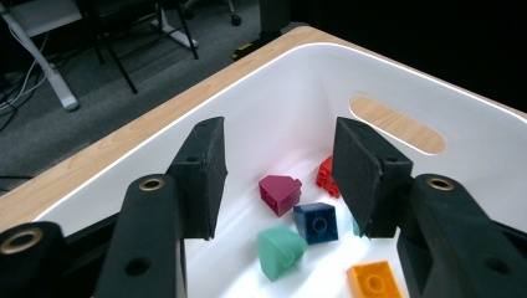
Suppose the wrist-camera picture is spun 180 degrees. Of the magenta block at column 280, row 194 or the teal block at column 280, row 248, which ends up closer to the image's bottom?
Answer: the magenta block
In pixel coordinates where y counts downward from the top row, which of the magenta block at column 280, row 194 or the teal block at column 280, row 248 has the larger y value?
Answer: the teal block
